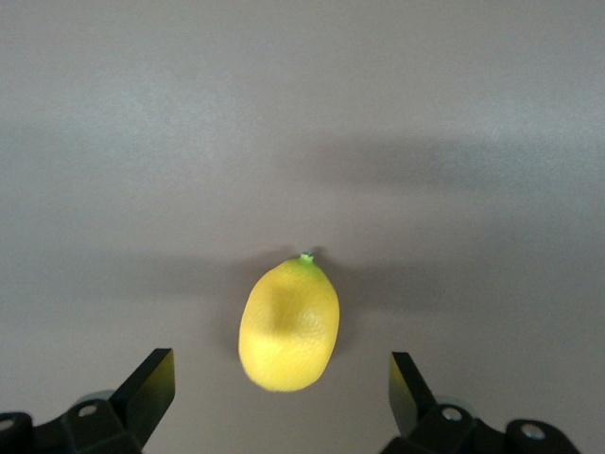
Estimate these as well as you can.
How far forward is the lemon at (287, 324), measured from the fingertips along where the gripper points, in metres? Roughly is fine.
I'd say 0.05 metres.
